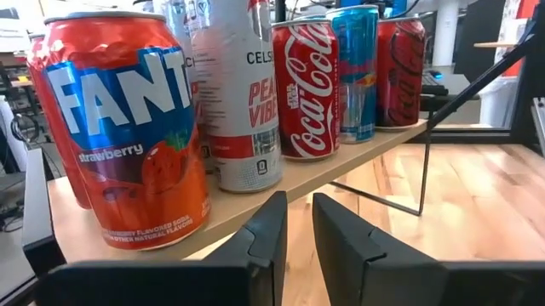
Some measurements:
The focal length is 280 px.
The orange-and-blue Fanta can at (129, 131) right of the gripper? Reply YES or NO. NO
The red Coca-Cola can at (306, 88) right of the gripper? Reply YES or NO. YES
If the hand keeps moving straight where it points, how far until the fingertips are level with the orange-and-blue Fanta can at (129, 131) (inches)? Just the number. 1.1
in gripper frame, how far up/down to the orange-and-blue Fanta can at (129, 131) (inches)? 0.9 up
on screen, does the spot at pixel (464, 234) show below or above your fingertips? below
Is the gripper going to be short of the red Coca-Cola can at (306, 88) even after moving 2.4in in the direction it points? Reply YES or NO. YES
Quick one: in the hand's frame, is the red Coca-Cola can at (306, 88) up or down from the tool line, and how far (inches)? 1.1 up
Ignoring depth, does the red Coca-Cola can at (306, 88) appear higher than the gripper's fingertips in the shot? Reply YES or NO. YES
